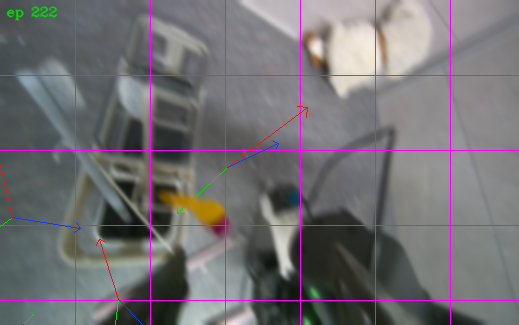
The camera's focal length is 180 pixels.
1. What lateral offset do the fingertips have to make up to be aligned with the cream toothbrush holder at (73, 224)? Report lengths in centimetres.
13.5 cm to the left
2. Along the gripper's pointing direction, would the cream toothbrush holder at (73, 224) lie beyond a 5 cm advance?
nope
